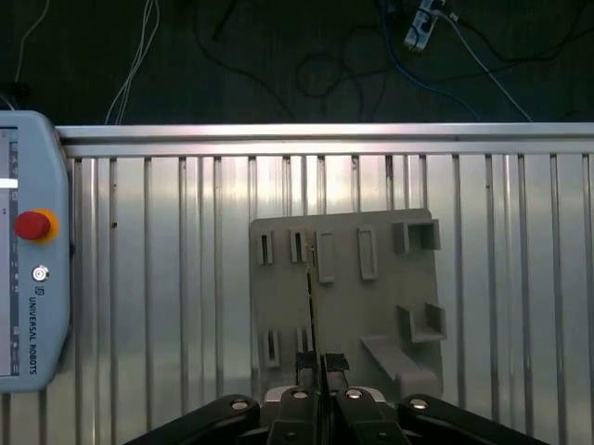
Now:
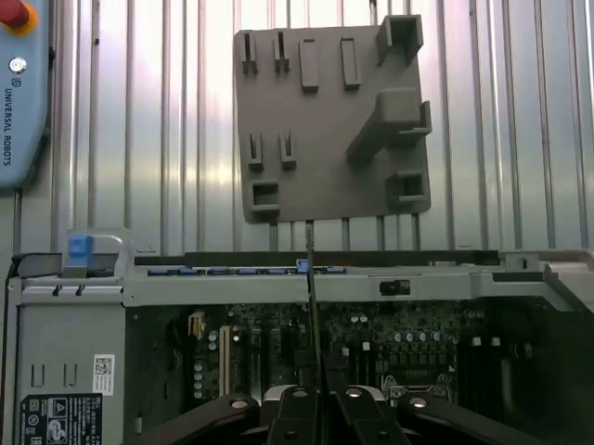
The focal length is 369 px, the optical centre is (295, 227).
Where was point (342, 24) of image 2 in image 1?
[358, 208]
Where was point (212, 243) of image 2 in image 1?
hidden
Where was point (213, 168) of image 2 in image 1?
[232, 362]
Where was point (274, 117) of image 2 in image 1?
[291, 310]
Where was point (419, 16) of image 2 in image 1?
[436, 220]
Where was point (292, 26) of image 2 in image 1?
[309, 208]
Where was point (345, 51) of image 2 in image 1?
[362, 244]
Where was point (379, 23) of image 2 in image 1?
[395, 206]
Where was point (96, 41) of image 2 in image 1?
[114, 224]
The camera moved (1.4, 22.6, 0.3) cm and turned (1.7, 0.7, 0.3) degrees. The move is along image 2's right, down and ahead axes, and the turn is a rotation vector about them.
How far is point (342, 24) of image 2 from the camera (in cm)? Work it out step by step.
Same point in image 1: (358, 208)
Lens distortion: small
With the camera's turn undone = (358, 208) rotated by (-1.7, -0.7, -0.3) degrees = (353, 219)
Shift in y = 219 − 24 = 195 px
Pixels from centre = 219 − 227 = -8 px
Depth = (focal length × move down − pixels from centre × move ahead) / shift = (369 × 22.6 − (-8) × 0.3) / 195 = (8339.4 − (-2.4)) / 195 = 8341.8 / 195 = 42.8 cm
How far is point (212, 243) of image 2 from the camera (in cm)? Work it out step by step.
Same point in image 1: hidden, so can't triangulate
Depth by eye ≈ 39.9 cm
